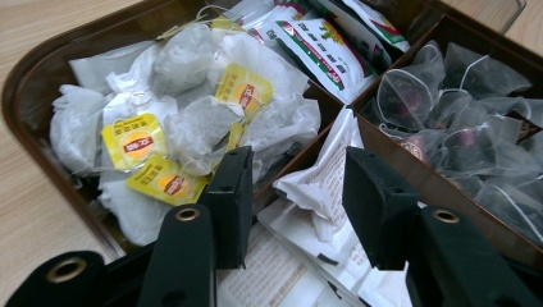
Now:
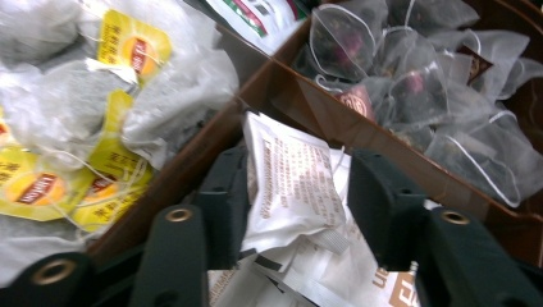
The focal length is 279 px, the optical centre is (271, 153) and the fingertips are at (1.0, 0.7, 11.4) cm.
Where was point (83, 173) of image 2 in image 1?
[206, 178]
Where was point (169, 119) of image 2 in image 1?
[269, 146]
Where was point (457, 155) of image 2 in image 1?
[504, 204]
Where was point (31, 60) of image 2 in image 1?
[171, 94]
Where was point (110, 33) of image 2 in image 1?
[229, 79]
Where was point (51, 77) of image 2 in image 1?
[192, 108]
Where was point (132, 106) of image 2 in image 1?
[245, 134]
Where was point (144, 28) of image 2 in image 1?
[254, 78]
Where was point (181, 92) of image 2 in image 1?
[282, 127]
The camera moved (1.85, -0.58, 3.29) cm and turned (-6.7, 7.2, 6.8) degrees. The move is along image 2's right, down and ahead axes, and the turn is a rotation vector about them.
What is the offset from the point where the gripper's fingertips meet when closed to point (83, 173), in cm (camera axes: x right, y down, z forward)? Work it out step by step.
In image 1: (206, 178)
Lens distortion: small
Corrected for the turn = (206, 178) rotated by (6.7, -7.2, -6.8) degrees = (170, 156)
Disparity in x = 170 - 83 = 87 px
Pixels from centre = 170 - 271 = -101 px
Depth = (focal length * move right - pixels from centre * move ahead) / disparity = (279 * 1.85 - (-101) * 3.29) / 87 = (516.15 - (-332.29)) / 87 = 848.44 / 87 = 9.8 cm
Right of the camera = (x - centre x) * depth / focal length = (83 - 271) * 9.8 / 279 = -6.6 cm
Down from the camera = (y - centre y) * depth / focal length = (173 - 153) * 9.8 / 279 = 0.7 cm
From the fingertips = (right, down, depth) - fingertips = (-6.6, 0.7, 9.8) - (1.0, 0.7, 11.4) = (-7.6, 0.0, -1.6) cm
Is that point where the fingertips would close? no
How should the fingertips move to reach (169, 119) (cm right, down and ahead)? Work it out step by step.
In image 1: (269, 146)
Lens distortion: small
Corrected for the turn = (269, 146) rotated by (6.7, -7.2, -6.8) degrees = (231, 115)
Disparity in x = 231 - 169 = 62 px
Pixels from centre = 231 - 271 = -40 px
Depth = (focal length * move right - pixels from centre * move ahead) / disparity = (279 * 1.85 - (-40) * 3.29) / 62 = (516.15 - (-131.6)) / 62 = 647.75 / 62 = 10.4 cm
Right of the camera = (x - centre x) * depth / focal length = (169 - 271) * 10.4 / 279 = -3.8 cm
Down from the camera = (y - centre y) * depth / focal length = (119 - 153) * 10.4 / 279 = -1.3 cm
From the fingertips = (right, down, depth) - fingertips = (-3.8, -1.3, 10.4) - (1.0, 0.7, 11.4) = (-4.8, -2.0, -1.0) cm
Is that point where the fingertips would close? no
